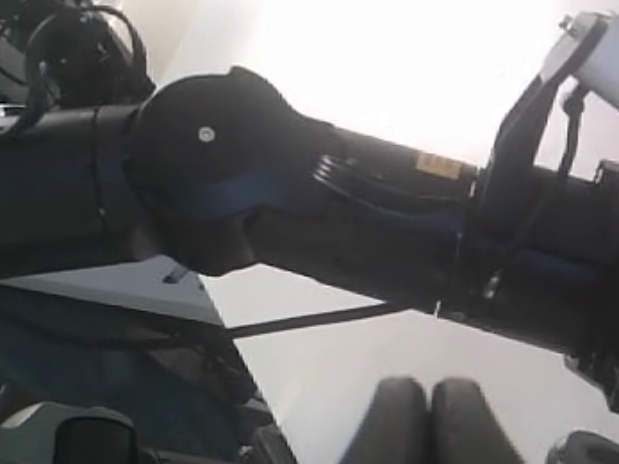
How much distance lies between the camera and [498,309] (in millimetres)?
298

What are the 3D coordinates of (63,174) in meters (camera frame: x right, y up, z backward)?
(-0.084, 0.020, -0.318)

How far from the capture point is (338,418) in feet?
1.922

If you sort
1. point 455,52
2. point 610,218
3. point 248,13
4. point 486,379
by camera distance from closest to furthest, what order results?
1. point 610,218
2. point 486,379
3. point 455,52
4. point 248,13

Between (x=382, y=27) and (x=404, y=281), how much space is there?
1.541 feet

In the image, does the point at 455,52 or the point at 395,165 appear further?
the point at 455,52

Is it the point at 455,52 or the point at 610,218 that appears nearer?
the point at 610,218

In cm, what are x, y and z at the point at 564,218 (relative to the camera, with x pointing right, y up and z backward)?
(8.4, 0.4, -28.4)

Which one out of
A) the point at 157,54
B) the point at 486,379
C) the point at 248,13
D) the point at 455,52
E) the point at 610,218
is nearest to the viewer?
the point at 610,218

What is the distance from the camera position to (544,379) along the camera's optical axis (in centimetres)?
45.7

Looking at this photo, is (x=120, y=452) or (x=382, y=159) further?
(x=120, y=452)

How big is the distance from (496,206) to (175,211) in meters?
0.110

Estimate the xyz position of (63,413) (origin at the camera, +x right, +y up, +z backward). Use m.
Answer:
(-0.145, -0.108, -0.544)

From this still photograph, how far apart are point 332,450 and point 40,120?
0.327m

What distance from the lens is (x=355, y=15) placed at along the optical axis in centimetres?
77.9

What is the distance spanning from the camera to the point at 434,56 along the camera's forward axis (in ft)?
2.150

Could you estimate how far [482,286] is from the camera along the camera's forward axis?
11.64 inches

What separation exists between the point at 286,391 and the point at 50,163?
366mm

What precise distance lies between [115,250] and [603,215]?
172 millimetres

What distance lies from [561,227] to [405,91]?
397 mm

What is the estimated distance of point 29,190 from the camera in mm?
320

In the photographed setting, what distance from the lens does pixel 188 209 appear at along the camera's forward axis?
0.308 m

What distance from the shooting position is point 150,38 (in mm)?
1328
